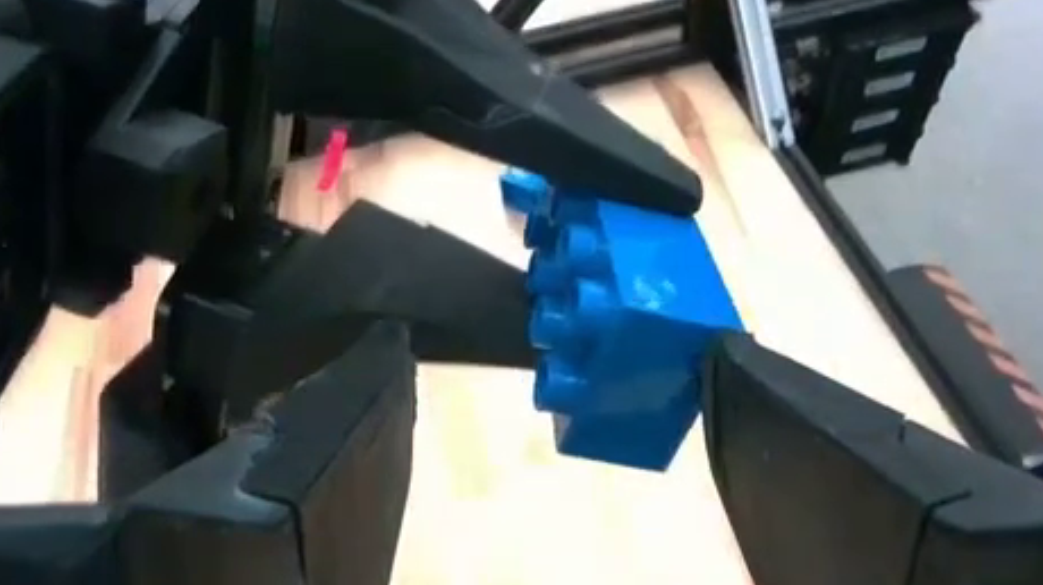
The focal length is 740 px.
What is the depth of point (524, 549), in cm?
37.7
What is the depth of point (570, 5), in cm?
66.6
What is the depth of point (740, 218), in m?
0.497
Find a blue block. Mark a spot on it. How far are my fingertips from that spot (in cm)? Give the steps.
Where the fingertips would meet: at (562, 355), depth ≈ 11.0 cm
Blue block: at (626, 286), depth ≈ 10.6 cm
Ahead = object depth − fingertip depth = 10.6 − 11.0 = -0.4 cm
Right of the fingertips ≈ 0.9 cm
Down from the fingertips ≈ -1.0 cm
Distance = √(ahead² + right² + down²) = √((-0.4)² + 0.9² + (-1.0)²) = 1.4 cm
